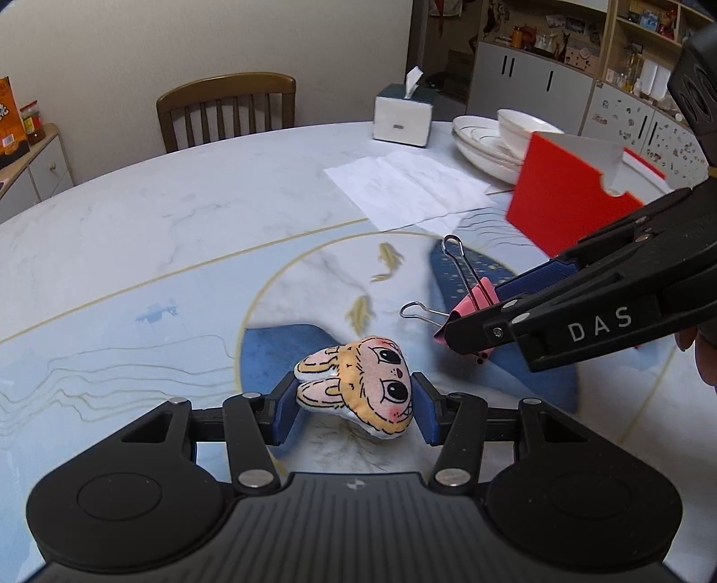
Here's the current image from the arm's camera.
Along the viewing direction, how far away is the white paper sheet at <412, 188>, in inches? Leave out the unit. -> 14.5
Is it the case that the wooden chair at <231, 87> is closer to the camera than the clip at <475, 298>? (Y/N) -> N
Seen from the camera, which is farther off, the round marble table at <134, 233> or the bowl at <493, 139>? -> bowl
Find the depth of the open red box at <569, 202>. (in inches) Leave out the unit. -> 10.4
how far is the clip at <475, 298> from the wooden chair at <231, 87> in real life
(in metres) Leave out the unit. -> 1.066
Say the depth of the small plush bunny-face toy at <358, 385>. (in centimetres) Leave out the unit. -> 13.9
